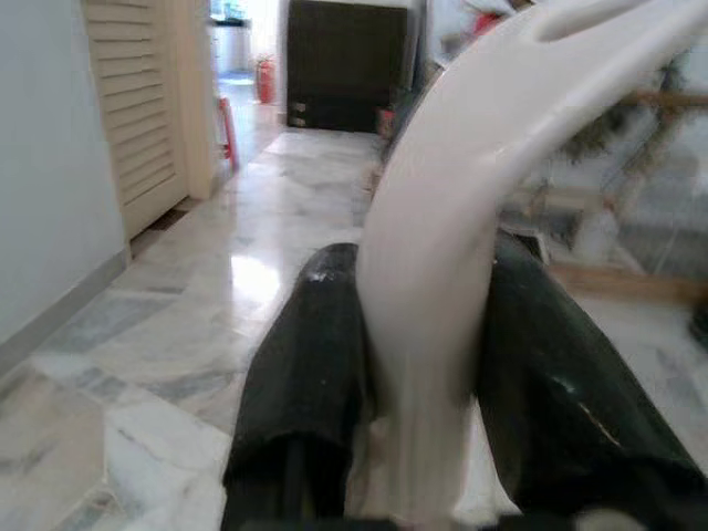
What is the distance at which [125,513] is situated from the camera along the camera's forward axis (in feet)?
2.682

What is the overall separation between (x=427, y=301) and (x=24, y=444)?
114.7cm

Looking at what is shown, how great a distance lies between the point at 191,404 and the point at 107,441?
177 mm

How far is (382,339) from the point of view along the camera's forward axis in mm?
67

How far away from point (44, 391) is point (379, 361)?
1.229m

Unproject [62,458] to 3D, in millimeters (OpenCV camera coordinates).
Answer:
(-582, 401, 892)

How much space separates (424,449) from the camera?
0.265 ft

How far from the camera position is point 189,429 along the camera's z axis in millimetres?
966

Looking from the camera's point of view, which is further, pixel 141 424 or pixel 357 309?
pixel 141 424

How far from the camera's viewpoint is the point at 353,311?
67mm

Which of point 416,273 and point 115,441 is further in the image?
point 115,441

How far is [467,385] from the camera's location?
7.6 cm

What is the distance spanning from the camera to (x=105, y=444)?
0.923 metres

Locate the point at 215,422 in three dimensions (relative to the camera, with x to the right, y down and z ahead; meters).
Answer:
(-0.309, 0.364, 0.990)

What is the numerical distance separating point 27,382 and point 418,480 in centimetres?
125.9

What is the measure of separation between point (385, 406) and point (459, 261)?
0.097 feet

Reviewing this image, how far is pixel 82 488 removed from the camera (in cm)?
84.7

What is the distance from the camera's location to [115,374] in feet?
3.572

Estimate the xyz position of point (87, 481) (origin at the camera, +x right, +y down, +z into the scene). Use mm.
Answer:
(-512, 430, 858)

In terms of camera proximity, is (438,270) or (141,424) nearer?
(438,270)

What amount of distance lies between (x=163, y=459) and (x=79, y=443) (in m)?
0.182
